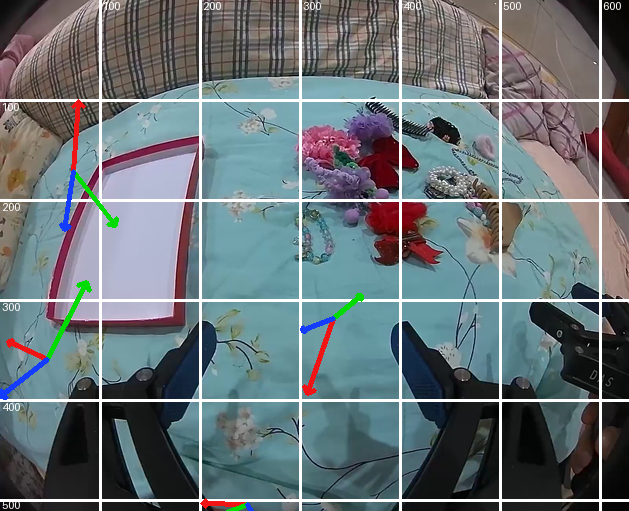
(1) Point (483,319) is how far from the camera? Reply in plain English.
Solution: 7.2 inches from the camera.
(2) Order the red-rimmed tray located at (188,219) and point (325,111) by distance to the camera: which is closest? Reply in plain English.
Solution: The red-rimmed tray located at (188,219), it seems.
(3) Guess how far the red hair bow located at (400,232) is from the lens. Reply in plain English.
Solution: Roughly 9.2 inches.
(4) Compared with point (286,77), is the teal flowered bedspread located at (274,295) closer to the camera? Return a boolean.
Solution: true
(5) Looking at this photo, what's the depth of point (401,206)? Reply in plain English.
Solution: That's 9.8 inches.
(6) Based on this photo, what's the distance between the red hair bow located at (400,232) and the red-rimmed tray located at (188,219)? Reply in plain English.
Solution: My estimate is 9.5 inches.
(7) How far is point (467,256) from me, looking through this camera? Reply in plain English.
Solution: Point (467,256) sits about 9.0 inches away.
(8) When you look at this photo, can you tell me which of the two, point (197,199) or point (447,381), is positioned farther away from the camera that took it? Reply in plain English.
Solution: I think point (197,199).
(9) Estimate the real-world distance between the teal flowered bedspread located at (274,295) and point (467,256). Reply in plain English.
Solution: About 8.5 inches, straight-line.
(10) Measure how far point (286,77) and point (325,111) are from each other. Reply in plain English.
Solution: About 6.0 inches.
